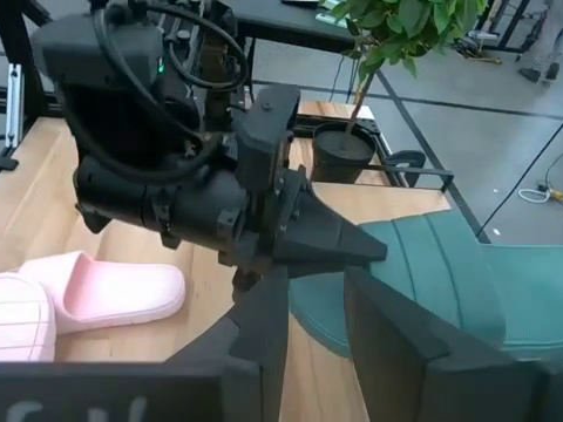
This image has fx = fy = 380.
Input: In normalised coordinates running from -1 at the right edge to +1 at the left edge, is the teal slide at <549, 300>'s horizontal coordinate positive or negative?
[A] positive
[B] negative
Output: [B] negative
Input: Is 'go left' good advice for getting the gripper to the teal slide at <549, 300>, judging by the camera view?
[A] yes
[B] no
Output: [B] no
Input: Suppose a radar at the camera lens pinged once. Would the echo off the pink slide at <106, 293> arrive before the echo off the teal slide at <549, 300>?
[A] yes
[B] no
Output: [B] no
